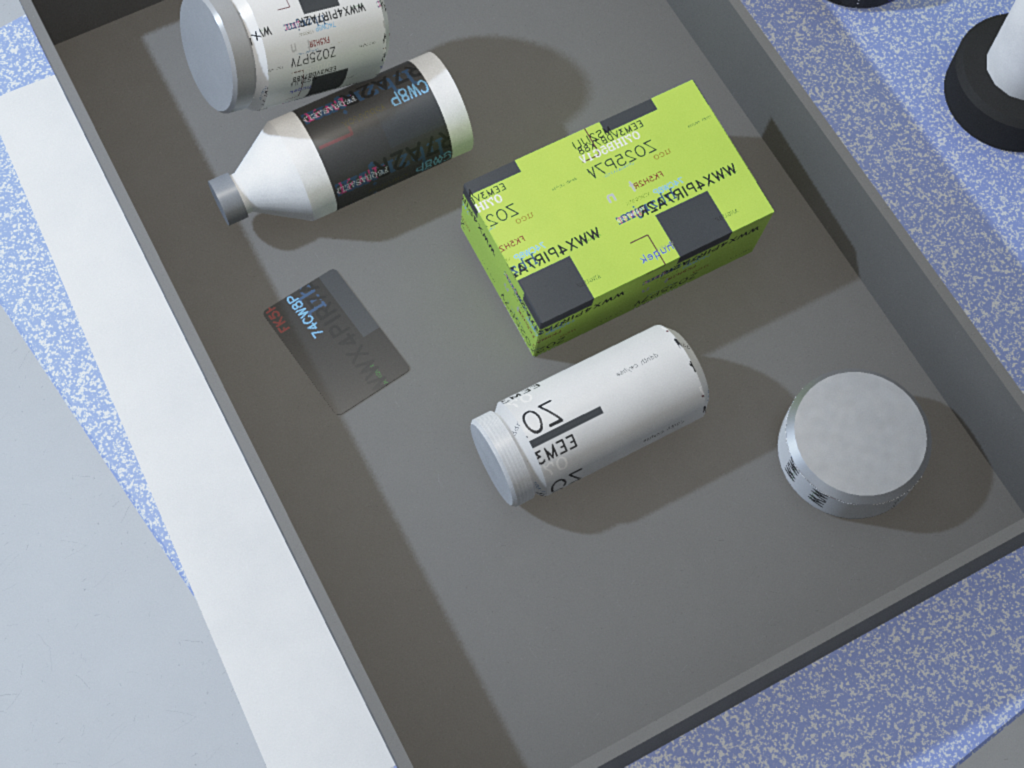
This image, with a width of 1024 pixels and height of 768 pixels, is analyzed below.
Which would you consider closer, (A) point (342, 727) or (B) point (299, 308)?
(A) point (342, 727)

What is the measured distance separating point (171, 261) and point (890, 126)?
47.9 centimetres

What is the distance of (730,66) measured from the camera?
3.176 feet

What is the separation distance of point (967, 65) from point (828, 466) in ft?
0.987

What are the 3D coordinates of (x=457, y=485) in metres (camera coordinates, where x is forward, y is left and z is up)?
(0.876, 0.032, -0.060)

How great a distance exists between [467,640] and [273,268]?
0.268m

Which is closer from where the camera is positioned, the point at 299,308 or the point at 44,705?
the point at 299,308

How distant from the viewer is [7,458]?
1.632 meters

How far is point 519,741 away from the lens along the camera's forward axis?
818 millimetres

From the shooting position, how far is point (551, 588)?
852 millimetres

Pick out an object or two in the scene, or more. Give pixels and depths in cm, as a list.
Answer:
- jar (591, 414): 83.1 cm
- bottle (349, 145): 89.3 cm

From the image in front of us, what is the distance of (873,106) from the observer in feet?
3.238

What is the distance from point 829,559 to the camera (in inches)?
33.92

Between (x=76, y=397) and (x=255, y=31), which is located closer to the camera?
(x=255, y=31)

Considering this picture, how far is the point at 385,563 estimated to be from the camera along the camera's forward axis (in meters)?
0.857

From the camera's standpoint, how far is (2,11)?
1863mm

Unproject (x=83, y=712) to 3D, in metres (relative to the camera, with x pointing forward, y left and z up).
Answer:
(1.525, 0.444, -0.340)

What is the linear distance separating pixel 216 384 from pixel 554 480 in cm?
19.7
